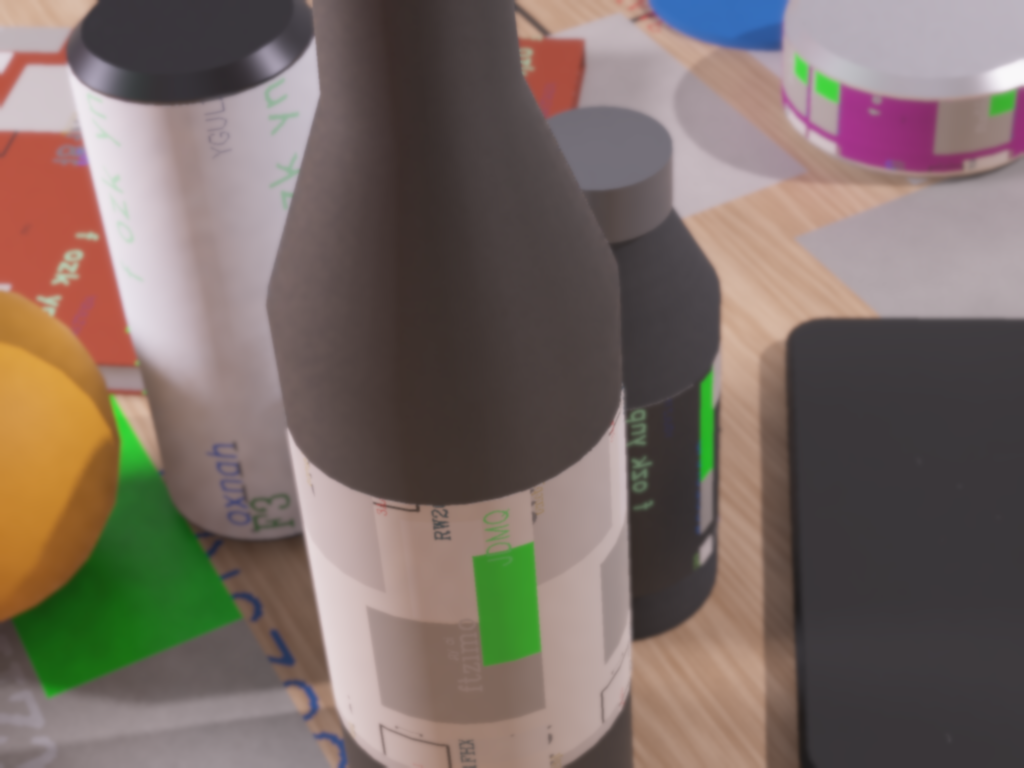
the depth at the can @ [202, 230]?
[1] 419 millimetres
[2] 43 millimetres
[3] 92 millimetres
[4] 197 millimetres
[1] 419 millimetres
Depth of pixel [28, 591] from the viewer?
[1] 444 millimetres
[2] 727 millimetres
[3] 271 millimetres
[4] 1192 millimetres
[1] 444 millimetres
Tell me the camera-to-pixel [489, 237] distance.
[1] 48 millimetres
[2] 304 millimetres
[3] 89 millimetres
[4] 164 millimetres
[2] 304 millimetres
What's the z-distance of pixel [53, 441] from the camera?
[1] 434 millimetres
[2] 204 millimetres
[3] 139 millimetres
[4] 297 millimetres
[1] 434 millimetres
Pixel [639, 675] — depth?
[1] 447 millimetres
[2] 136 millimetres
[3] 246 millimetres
[1] 447 millimetres
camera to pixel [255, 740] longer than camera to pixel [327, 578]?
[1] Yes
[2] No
[1] Yes
